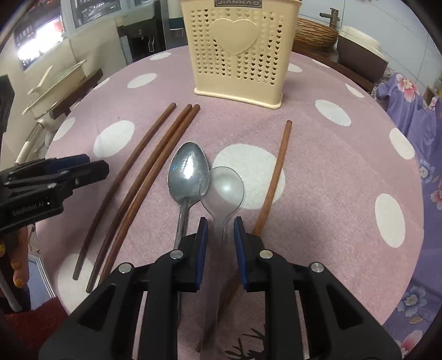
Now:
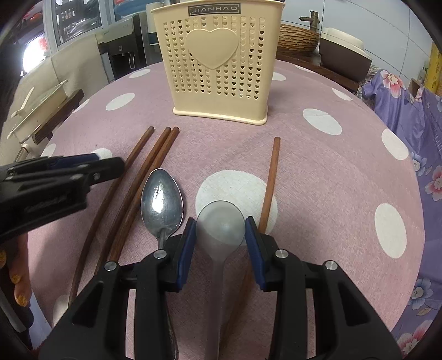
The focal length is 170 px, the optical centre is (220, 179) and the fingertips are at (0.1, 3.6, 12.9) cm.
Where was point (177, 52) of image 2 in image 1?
[202, 38]
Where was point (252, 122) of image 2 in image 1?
[267, 106]
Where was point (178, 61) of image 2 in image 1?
[203, 46]
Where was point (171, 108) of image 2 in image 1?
[192, 89]
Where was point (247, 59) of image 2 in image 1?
[266, 49]
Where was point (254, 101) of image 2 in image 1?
[270, 87]
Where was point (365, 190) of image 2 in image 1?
[367, 177]
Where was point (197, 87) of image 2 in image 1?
[218, 70]
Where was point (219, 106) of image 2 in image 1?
[237, 89]
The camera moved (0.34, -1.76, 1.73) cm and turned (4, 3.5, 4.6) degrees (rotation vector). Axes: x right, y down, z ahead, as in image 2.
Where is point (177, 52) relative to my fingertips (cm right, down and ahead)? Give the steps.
Same point in image 1: (202, 38)
Lens distortion: too large to triangulate
Estimated depth ≈ 15.0 cm
Right of the camera ≈ -4.8 cm
Down from the camera ≈ -14.4 cm
Offset = (right, down, depth) - fingertips = (-4.8, -14.4, 15.0) - (0.1, 3.6, 12.9) = (-4.9, -18.0, 2.1) cm
Between the fingers? no
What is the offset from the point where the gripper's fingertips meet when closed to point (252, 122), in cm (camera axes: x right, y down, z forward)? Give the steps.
Same point in image 1: (267, 106)
Lens distortion: small
Corrected for the turn = (267, 106) rotated by (-4, -3.5, -4.6) degrees = (250, 118)
Shift in y = 118 - 122 = -4 px, too small to triangulate
Estimated depth ≈ 20.6 cm
Right of the camera ≈ 4.1 cm
Down from the camera ≈ -7.3 cm
Offset = (right, down, depth) - fingertips = (4.1, -7.3, 20.6) - (0.1, 3.6, 12.9) = (4.0, -10.9, 7.7) cm
Between the fingers? no
